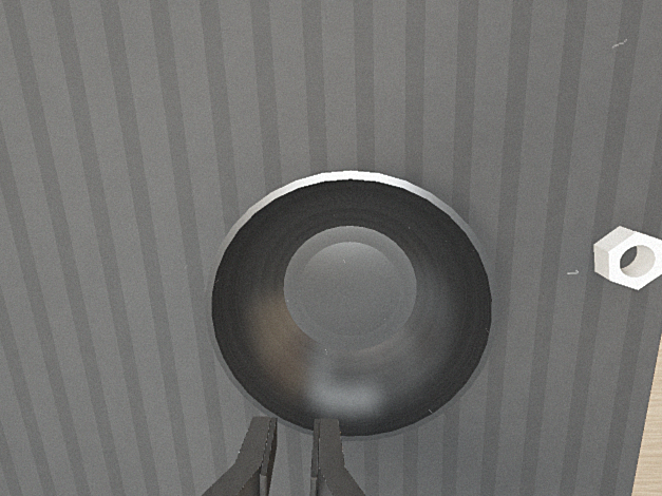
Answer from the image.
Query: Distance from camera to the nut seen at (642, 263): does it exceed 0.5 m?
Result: no
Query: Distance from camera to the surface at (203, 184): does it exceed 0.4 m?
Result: no
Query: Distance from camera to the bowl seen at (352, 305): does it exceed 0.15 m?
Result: yes
